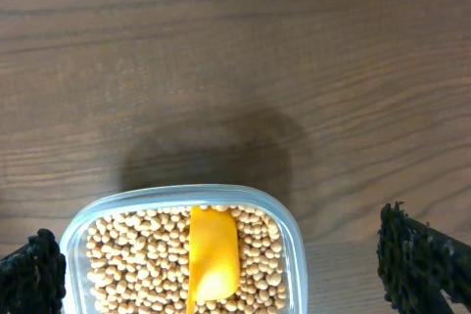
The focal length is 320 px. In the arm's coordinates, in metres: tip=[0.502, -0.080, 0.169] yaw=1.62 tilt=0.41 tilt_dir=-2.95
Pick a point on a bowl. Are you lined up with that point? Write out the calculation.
Bowl: pixel (197, 195)
Going straight down, the gripper lands at: (220, 186)
Error right in the picture ~ -0.014 m
Error up in the picture ~ -0.005 m
Picture right, in the arm's axes = (cos(yaw), sin(yaw)) = (cos(1.62), sin(1.62)) = (-0.049, 0.999)
Picture up, in the arm's axes = (-sin(yaw), cos(yaw)) = (-0.999, -0.049)
Move = error right * picture right + error up * picture up = -0.014 * (-0.049, 0.999) + (-0.005) * (-0.999, -0.049) = (0.006, -0.014) m
New position = tip + move = (0.502, -0.080) + (0.006, -0.014) = (0.508, -0.094) m
Distance to move = sqrt(0.006**2 + (-0.014)**2) = 0.015 m
Lined up (within 0.02 m)? 0.015 < 0.02, so yes
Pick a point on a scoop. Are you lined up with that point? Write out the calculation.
Scoop: pixel (214, 256)
Going straight down, the gripper lands at: (220, 186)
Error right in the picture ~ -0.003 m
Error up in the picture ~ -0.046 m
Picture right, in the arm's axes = (cos(yaw), sin(yaw)) = (cos(1.62), sin(1.62)) = (-0.049, 0.999)
Picture up, in the arm's axes = (-sin(yaw), cos(yaw)) = (-0.999, -0.049)
Move = error right * picture right + error up * picture up = -0.003 * (-0.049, 0.999) + (-0.046) * (-0.999, -0.049) = (0.046, -0.001) m
New position = tip + move = (0.502, -0.080) + (0.046, -0.001) = (0.548, -0.081) m
Distance to move = sqrt(0.046**2 + (-0.001)**2) = 0.046 m
Lined up (within 0.02 m)? 0.046 >= 0.02, so no
